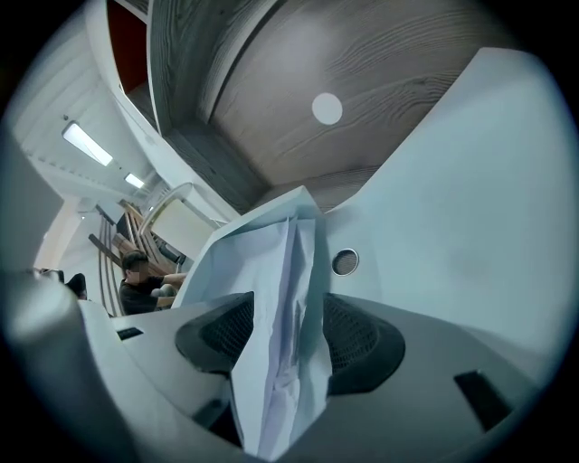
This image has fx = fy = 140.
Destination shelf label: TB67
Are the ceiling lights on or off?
The ceiling lights are on.
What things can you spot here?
I can see two dark gripper fingers, pale folded sheets, grey wood-grain panels, a white round spot, a small round metallic-looking disc, a person and ceiling lights.
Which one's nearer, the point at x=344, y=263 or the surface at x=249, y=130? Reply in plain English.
Of the point at x=344, y=263 and the surface at x=249, y=130, the lower depth value goes to the point at x=344, y=263.
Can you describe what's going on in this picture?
A wide, rounded view from a gripper shows its dark, ridged fingers on either side of some pale, folded, paper-like material. Grey wood-grain panels and a large pale surface surround it. On the left, a person in dark clothing is visible in a room with bright ceiling lights.
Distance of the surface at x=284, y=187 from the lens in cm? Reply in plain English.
Looking through the camera, the surface at x=284, y=187 is about 36.5cm away.
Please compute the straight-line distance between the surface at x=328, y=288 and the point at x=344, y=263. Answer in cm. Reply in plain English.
Taking depth into account, the surface at x=328, y=288 and the point at x=344, y=263 are 2.7cm apart.
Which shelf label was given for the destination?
The destination shelf label is TB67.
